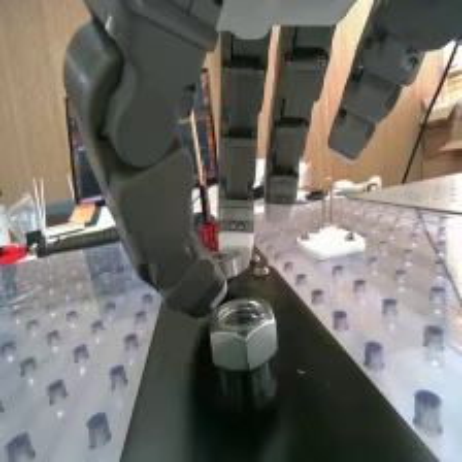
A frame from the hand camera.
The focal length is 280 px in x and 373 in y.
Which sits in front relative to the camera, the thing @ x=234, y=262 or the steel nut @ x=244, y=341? The steel nut
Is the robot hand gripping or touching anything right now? Its thumb is right beside the silver hex nut and may be touching it, but the hand isn't clearly gripping anything.
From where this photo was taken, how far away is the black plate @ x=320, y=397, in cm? 7.8 centimeters
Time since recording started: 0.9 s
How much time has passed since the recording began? 0.9 seconds
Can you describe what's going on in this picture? A grey robotic hand reaches down over a shiny metal hex nut on a black strip, with pale, peg-dotted panels on both sides and a cluttered desk area behind.
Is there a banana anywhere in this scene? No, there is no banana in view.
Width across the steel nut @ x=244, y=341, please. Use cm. 1.8 centimeters
